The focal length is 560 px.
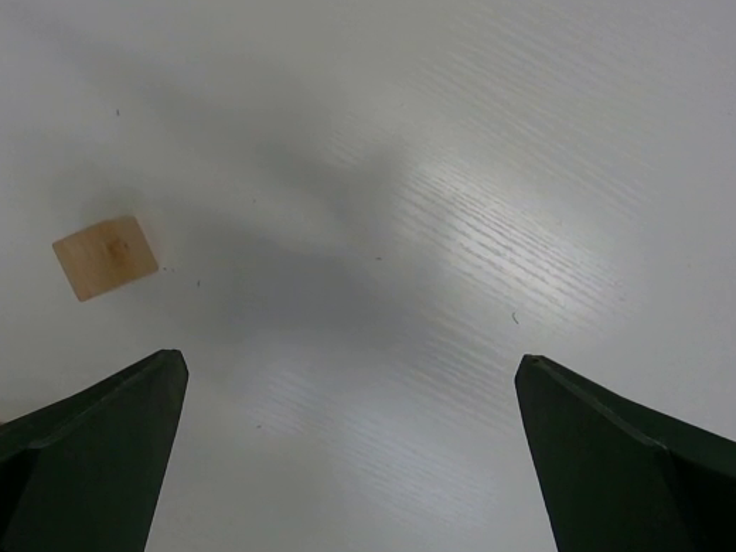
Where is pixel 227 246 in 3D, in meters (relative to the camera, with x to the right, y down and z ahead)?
(-0.070, -0.014, 0.275)

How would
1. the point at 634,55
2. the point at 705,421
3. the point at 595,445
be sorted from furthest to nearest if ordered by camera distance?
the point at 705,421
the point at 634,55
the point at 595,445

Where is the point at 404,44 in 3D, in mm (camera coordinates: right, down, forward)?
(17, -107, 259)

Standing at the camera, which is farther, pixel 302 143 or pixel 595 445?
pixel 302 143

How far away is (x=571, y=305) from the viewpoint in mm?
278

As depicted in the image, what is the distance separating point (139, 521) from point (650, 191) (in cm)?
25.6

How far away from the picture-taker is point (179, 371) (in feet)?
0.476

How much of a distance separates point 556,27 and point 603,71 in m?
0.030

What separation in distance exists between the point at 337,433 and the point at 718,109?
0.795 ft

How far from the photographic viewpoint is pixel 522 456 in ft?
0.955

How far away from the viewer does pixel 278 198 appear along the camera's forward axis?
0.890 feet

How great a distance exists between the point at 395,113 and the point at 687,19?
139 millimetres

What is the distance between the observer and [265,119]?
0.265 metres

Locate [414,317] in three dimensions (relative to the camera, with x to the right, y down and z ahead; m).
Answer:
(0.023, 0.021, 0.280)

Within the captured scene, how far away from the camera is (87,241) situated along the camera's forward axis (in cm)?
24.7

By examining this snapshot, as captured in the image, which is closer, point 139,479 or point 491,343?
point 139,479

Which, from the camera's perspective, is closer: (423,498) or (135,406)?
(135,406)

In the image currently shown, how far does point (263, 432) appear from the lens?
291 millimetres

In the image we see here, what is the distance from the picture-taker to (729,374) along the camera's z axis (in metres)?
0.282

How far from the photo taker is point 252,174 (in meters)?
0.270

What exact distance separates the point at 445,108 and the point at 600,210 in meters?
0.090

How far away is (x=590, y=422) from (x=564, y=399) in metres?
0.013

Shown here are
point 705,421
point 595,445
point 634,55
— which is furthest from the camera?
point 705,421
